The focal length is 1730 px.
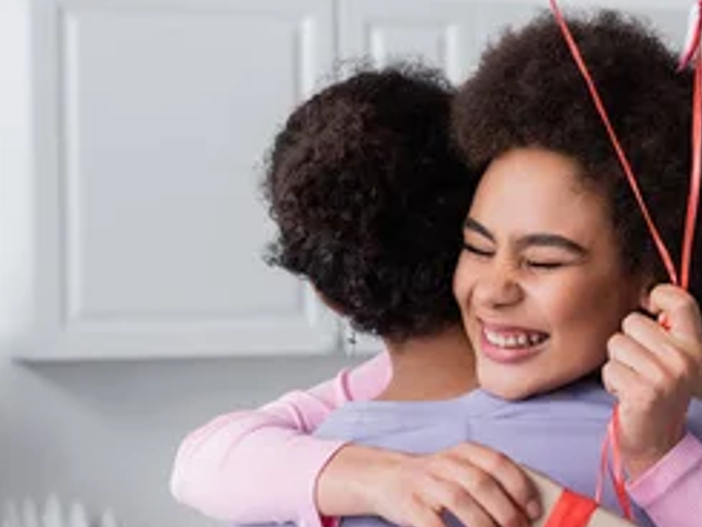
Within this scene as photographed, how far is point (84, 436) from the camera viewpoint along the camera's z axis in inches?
130

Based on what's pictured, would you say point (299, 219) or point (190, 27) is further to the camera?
point (190, 27)

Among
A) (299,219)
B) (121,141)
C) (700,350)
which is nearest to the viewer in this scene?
(700,350)

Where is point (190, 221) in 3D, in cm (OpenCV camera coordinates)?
(-28, -7, 301)

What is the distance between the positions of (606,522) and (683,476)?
0.07m

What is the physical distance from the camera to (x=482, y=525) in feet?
3.14

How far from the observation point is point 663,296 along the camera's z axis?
0.98 metres

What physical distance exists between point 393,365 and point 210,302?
1.84 metres

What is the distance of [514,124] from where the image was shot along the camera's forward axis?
3.48 feet

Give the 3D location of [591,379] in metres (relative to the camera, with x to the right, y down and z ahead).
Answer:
(0.15, 0.07, 1.10)

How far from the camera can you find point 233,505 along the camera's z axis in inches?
46.7

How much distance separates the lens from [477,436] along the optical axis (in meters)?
1.05

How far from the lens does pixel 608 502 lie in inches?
41.3

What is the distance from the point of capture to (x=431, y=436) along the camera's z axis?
107 centimetres

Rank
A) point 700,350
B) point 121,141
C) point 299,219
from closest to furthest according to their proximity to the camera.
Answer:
point 700,350
point 299,219
point 121,141

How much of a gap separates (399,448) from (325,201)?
17 centimetres

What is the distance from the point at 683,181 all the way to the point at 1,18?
2.27 m

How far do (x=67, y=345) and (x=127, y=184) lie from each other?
0.29m

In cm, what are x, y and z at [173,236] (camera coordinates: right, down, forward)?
(-31, -5, 300)

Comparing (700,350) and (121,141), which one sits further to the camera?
(121,141)

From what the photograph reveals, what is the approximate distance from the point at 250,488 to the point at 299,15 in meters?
2.04

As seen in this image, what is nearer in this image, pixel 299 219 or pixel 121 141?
pixel 299 219

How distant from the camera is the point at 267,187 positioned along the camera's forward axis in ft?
4.04
